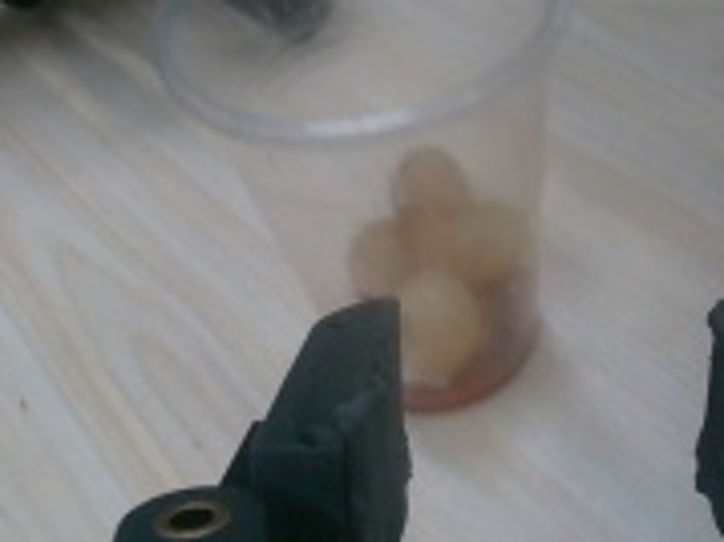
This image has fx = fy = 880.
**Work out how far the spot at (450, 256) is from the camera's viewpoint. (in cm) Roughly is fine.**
approx. 16cm

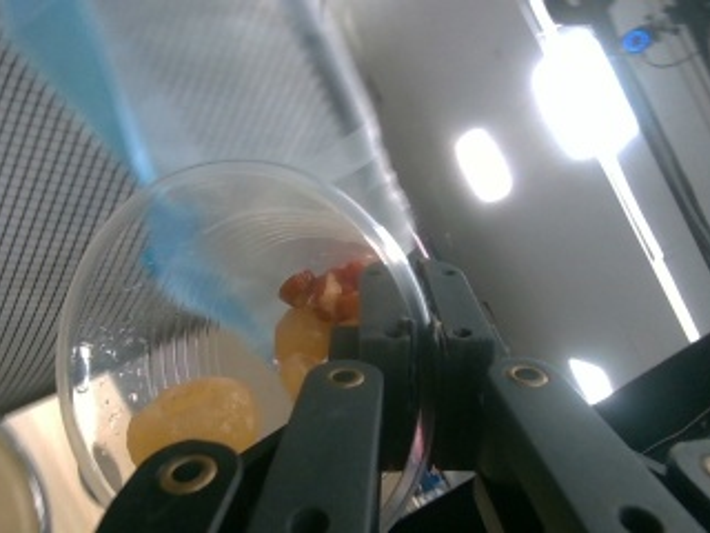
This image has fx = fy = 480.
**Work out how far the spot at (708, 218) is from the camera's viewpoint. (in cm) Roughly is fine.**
approx. 241cm

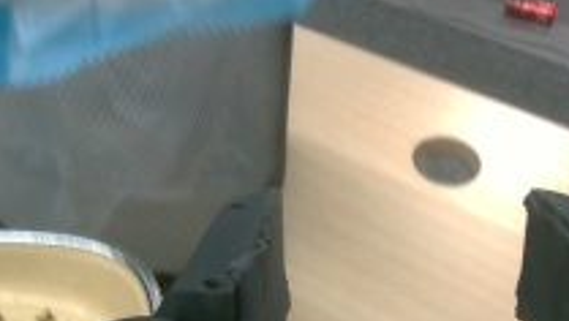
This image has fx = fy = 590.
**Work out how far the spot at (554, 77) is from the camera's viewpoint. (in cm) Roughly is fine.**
approx. 150cm

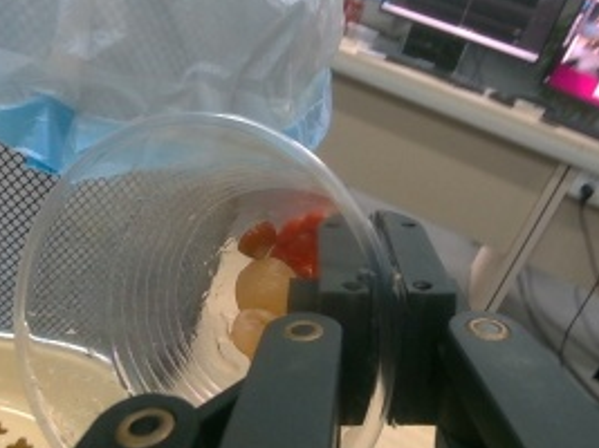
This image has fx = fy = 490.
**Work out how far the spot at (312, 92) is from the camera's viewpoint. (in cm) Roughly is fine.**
approx. 22cm

